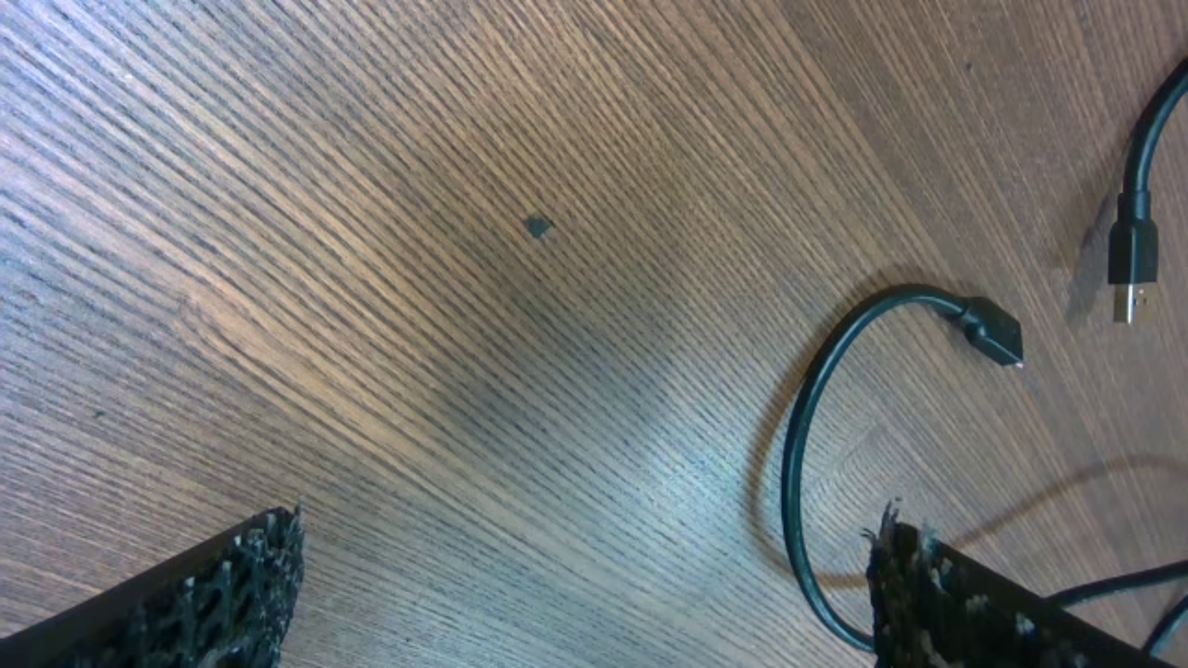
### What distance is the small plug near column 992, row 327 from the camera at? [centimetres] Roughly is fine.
18 cm

